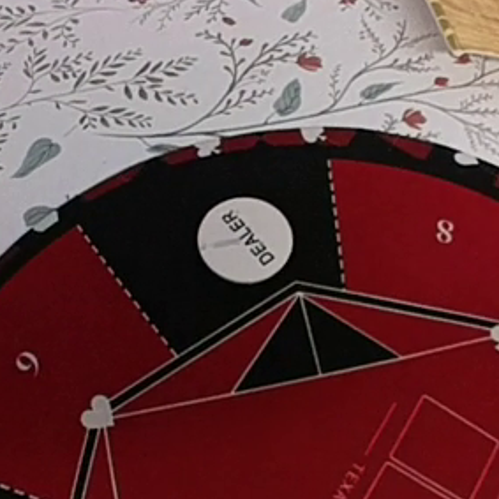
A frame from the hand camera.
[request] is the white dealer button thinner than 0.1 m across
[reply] Yes
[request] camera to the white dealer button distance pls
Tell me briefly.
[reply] It's roughly 0.298 m from the lens.
